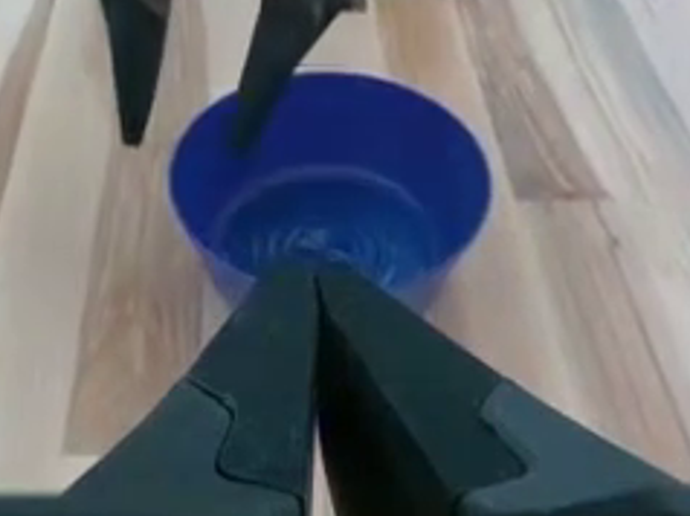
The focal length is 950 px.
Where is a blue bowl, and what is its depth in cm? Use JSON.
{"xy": [360, 184], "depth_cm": 40.2}
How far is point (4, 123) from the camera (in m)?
0.46
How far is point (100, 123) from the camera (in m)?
0.45
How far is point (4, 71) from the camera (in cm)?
48.9
